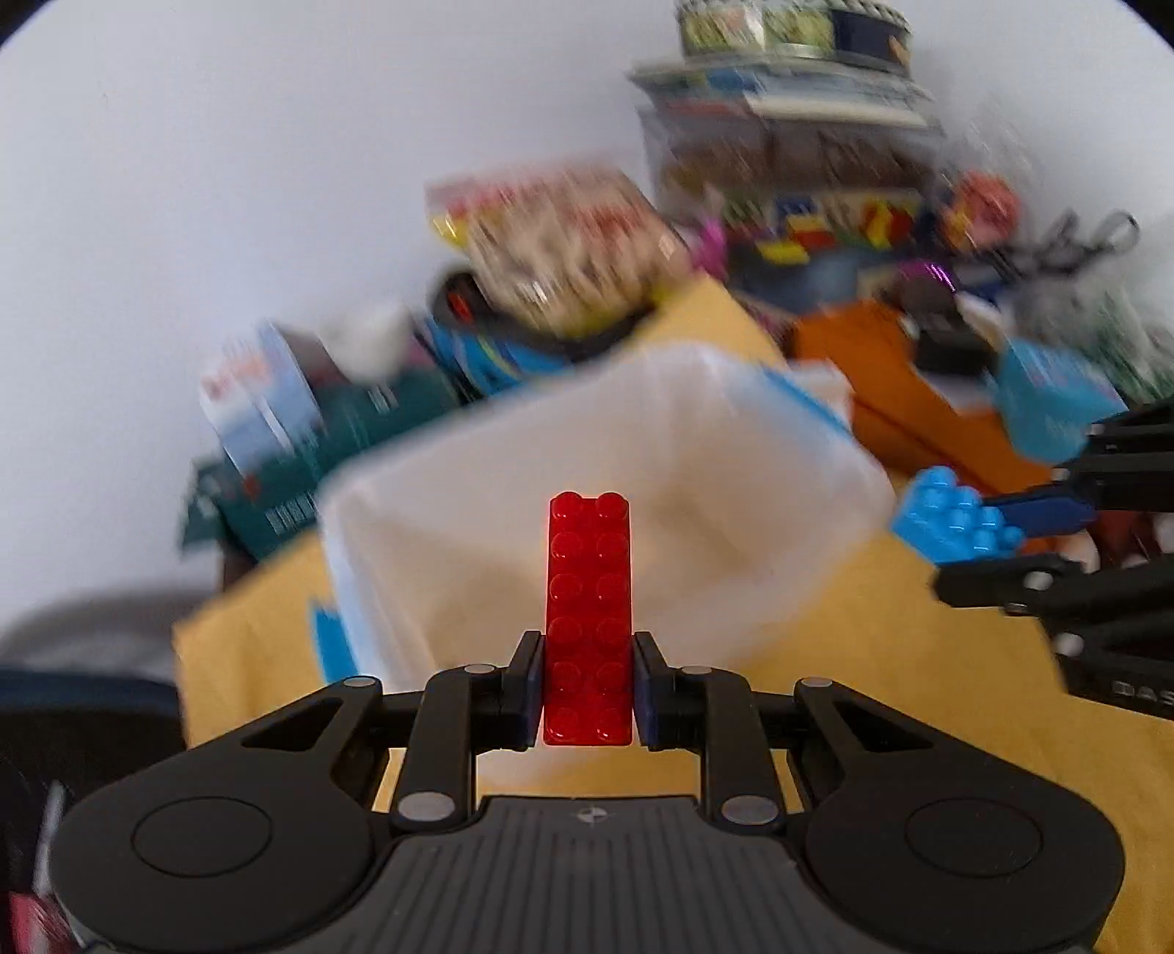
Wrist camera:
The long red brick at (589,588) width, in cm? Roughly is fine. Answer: 2
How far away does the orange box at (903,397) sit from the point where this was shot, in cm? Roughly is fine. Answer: 42
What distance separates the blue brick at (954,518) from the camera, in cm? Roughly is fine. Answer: 16
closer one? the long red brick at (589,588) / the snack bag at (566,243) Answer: long red brick
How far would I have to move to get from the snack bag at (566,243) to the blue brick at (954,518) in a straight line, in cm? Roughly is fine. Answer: 46
